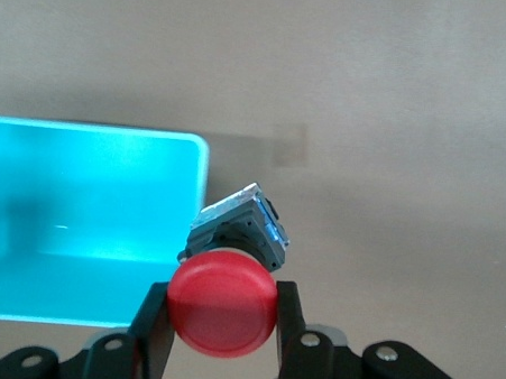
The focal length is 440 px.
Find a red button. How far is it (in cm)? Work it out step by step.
Position in the image: (221, 292)
Edges: (168, 303), (276, 303)
Apparent size = 276 - 168 = 108 px
Real size: about 3.5 cm
Distance = focal length * real size / apparent size = 440 * 3.5 / 108 = 14.3 cm
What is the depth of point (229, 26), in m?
0.281
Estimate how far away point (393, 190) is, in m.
0.299
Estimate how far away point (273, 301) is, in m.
0.139
